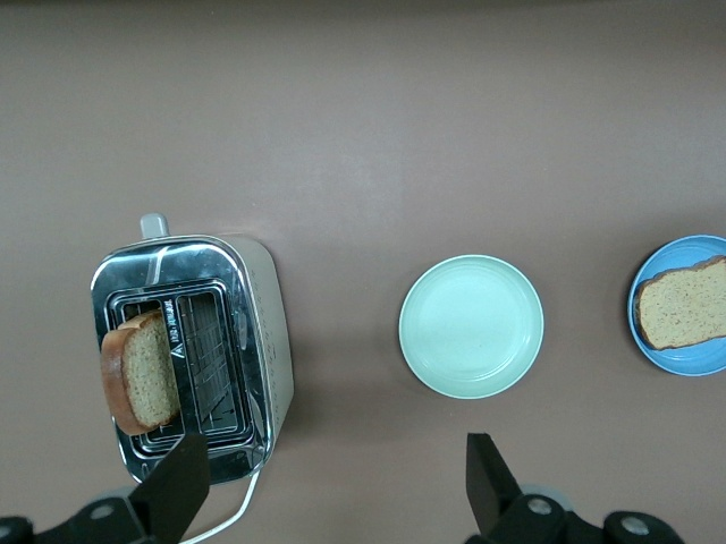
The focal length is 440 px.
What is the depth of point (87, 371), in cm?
59.8
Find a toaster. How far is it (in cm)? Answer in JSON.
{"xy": [212, 286], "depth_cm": 41.5}
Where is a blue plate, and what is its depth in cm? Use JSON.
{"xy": [699, 359], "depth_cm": 62.3}
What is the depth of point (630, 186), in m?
0.610
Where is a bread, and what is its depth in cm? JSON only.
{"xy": [140, 384], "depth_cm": 39.2}
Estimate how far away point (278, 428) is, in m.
0.463
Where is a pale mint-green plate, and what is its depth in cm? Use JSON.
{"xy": [472, 320], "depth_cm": 60.9}
